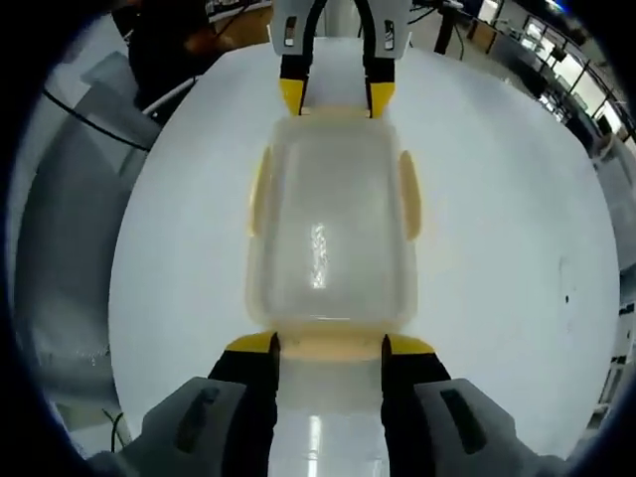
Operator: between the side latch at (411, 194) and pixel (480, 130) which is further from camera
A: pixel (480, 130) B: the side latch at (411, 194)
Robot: A: pixel (480, 130)
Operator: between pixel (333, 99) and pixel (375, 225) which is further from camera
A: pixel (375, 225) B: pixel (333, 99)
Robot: B: pixel (333, 99)
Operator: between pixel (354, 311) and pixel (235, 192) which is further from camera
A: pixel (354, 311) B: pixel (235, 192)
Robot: B: pixel (235, 192)
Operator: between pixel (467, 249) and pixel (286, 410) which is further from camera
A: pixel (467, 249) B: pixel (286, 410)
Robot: A: pixel (467, 249)
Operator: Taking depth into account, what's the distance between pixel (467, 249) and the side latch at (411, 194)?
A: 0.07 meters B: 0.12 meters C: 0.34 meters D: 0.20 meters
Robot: A: 0.07 meters
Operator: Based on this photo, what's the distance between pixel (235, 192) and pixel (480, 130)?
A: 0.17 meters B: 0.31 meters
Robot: B: 0.31 meters
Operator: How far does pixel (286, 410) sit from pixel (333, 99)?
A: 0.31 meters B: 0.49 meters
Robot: A: 0.31 meters
